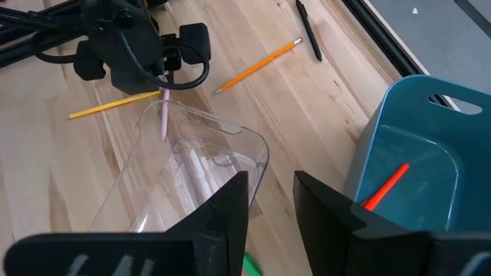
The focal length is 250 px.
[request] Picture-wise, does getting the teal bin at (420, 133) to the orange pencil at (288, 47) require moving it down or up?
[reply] Up
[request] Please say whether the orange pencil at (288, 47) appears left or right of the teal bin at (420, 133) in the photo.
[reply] Left
